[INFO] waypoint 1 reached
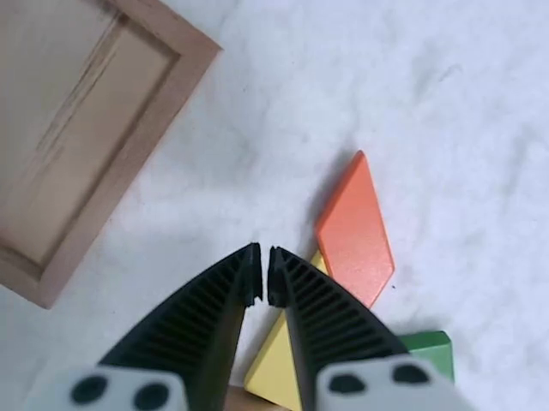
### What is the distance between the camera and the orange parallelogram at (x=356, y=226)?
143 mm.

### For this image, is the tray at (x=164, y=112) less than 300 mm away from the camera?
yes

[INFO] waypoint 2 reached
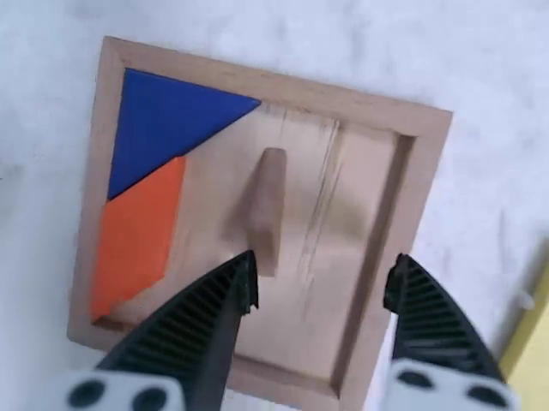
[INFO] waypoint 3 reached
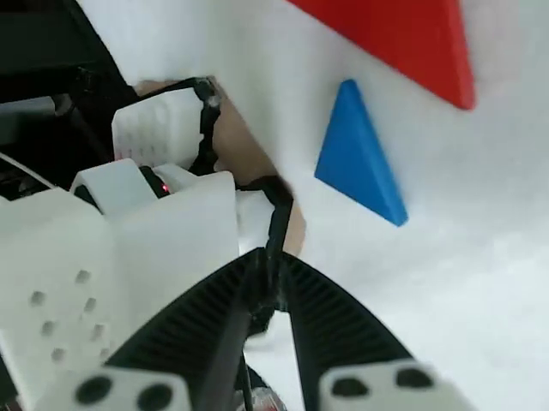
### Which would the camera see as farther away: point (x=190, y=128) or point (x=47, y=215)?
That would be point (x=190, y=128).

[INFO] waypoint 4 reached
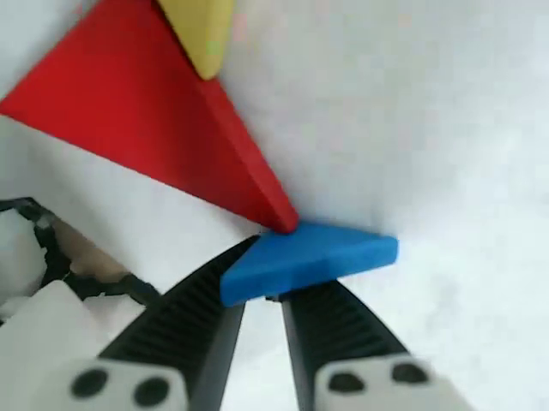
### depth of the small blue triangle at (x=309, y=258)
101 mm or so.

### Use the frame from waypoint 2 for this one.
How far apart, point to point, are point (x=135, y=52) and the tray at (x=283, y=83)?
Looks like 55 mm.

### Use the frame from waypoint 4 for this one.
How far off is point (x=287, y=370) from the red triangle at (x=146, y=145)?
I'd say 101 mm.

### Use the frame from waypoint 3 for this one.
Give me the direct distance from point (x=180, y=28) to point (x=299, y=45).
Around 67 mm.

